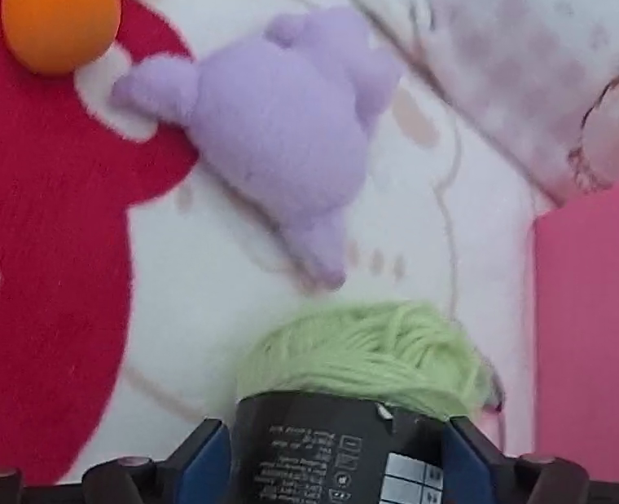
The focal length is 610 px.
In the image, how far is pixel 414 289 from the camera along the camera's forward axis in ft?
0.87

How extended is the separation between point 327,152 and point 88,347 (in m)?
0.11

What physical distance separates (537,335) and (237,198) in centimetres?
18.9

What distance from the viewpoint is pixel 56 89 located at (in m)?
0.18

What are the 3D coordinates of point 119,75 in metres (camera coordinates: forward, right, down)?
(0.203, -0.067, -0.063)

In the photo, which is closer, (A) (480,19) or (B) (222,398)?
(B) (222,398)

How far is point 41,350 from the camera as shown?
0.16 metres

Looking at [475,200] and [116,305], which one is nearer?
[116,305]

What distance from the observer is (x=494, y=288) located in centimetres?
30.3

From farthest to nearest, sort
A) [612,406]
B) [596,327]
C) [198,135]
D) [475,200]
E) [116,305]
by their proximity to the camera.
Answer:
1. [475,200]
2. [596,327]
3. [612,406]
4. [198,135]
5. [116,305]

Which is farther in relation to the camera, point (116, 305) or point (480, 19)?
point (480, 19)

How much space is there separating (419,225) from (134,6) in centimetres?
15.7

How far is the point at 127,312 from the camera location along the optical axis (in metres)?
0.18

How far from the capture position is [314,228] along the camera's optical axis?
22.1 centimetres

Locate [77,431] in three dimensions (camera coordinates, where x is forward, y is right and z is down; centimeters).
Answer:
(16.0, -6.7, 5.0)

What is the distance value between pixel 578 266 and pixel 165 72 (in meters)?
0.23

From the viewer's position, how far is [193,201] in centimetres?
21.0

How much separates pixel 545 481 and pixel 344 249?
0.542 feet

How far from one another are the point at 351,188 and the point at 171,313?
0.266 feet

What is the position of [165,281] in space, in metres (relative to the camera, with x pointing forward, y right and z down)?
(0.195, -0.047, 0.009)

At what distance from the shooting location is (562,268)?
0.32 metres

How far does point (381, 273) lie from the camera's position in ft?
0.84

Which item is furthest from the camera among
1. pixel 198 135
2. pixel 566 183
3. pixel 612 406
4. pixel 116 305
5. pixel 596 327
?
pixel 566 183
